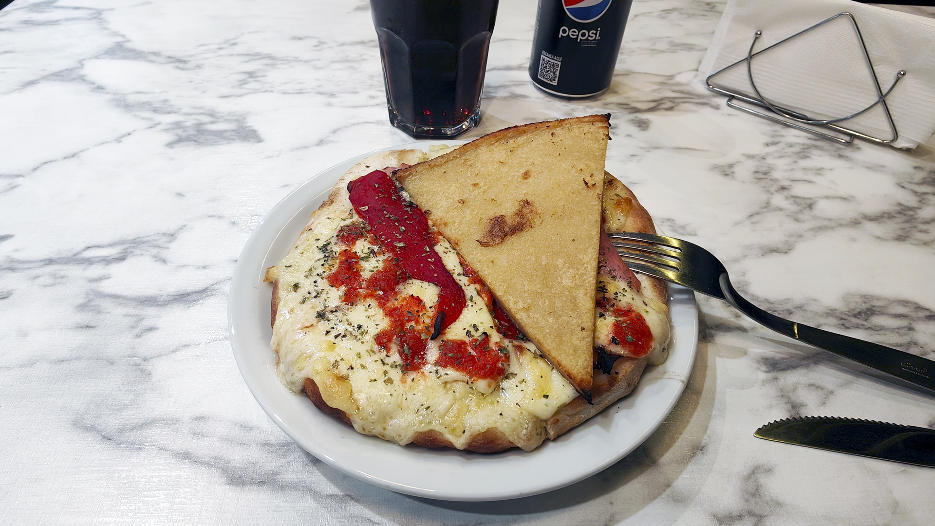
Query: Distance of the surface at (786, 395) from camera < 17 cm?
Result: no
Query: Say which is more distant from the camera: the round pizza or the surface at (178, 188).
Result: It would be the surface at (178, 188).
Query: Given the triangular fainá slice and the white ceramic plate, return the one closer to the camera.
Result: The white ceramic plate is nearer the lens.
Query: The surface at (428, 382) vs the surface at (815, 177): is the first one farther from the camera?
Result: no
